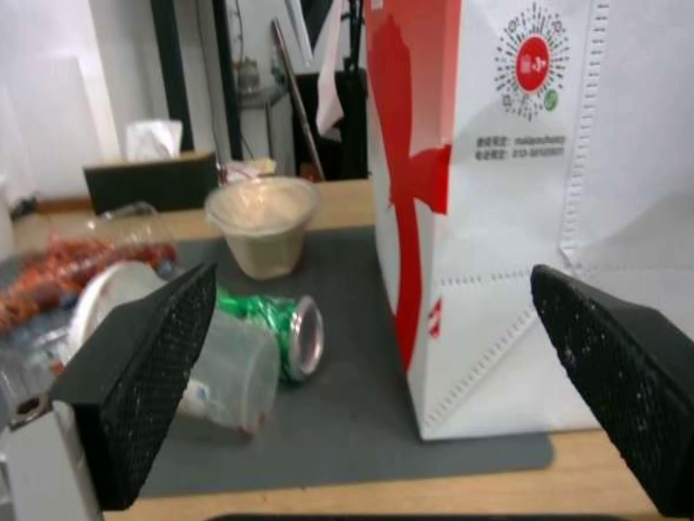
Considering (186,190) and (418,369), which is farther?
(186,190)

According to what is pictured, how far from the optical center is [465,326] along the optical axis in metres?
0.25

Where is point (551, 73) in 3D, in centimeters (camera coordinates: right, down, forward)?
(11.6, -8.0, 21.4)

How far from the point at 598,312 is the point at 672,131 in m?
0.20

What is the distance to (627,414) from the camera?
0.273 ft

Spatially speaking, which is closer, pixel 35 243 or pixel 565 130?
pixel 565 130

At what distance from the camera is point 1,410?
33.4 centimetres

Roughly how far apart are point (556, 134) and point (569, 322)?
152 mm

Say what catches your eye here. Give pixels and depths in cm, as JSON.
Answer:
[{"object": "can", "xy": [277, 325], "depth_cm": 33.9}]

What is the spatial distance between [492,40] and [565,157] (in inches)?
2.81

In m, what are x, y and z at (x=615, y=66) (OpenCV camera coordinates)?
(0.154, -0.084, 0.216)

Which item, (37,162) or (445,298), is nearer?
(445,298)

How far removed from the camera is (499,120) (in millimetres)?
219

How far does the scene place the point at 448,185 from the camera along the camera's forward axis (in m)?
0.23

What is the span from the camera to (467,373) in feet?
0.88

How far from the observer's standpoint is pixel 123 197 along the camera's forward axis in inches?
29.31

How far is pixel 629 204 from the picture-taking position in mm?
237

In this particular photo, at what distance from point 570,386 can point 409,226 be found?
148 mm
